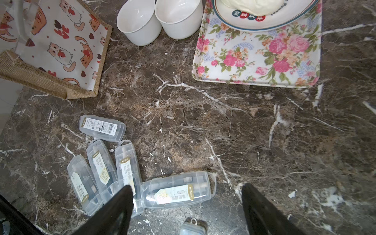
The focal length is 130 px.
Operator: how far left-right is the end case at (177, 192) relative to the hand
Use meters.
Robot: Just about 0.018 m to the left.
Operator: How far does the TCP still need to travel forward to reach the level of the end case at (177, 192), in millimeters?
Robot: 86 mm forward.
